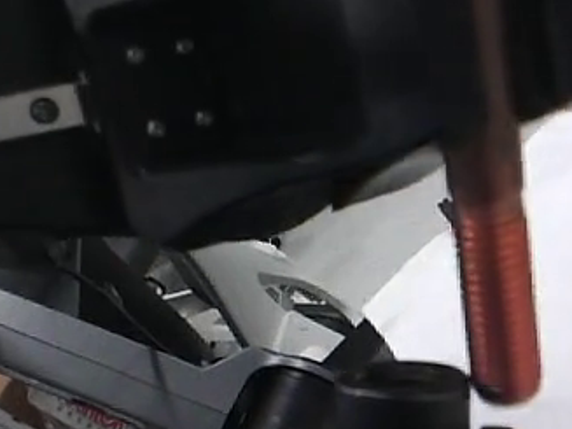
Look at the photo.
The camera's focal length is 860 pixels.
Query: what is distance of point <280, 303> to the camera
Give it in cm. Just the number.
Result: 123.4
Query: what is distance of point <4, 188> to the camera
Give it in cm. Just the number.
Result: 16.7
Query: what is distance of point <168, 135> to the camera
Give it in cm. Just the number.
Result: 13.4
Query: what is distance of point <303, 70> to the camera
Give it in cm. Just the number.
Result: 12.0
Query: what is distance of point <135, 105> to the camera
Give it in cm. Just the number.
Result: 13.4
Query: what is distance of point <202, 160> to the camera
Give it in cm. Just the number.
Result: 13.3
